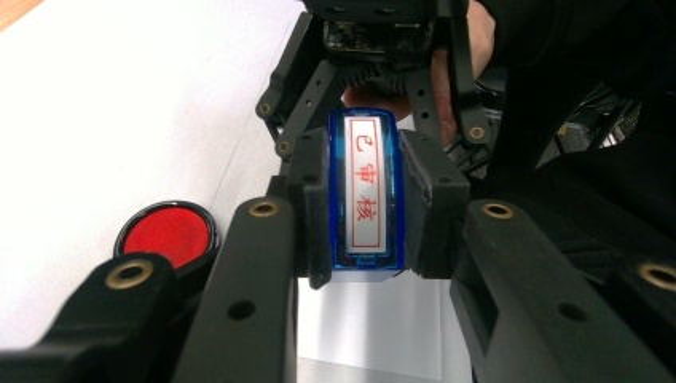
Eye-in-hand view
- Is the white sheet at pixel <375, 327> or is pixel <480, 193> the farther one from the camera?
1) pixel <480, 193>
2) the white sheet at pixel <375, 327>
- 1
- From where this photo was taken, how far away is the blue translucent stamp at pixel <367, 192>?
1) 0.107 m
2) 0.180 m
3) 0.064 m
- 1
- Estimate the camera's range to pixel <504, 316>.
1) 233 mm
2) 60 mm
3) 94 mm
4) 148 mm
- 2
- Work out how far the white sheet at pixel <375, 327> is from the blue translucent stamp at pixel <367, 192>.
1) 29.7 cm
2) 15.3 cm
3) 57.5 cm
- 2
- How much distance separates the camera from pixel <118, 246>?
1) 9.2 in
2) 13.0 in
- 1
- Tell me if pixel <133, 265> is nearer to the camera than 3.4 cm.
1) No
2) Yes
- 1
